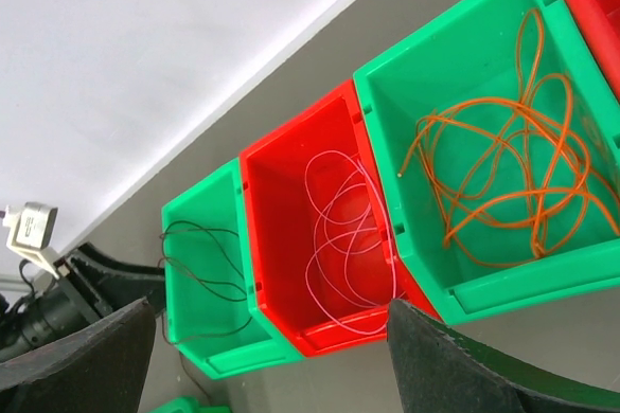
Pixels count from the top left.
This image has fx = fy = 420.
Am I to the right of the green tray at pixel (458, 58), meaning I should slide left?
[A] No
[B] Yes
[A] No

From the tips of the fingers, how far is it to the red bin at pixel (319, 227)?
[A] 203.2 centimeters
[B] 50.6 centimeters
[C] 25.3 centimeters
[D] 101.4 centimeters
[C] 25.3 centimeters

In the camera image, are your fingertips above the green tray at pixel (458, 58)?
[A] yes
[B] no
[B] no

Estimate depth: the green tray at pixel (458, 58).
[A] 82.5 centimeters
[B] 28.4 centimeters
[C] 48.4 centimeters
[B] 28.4 centimeters

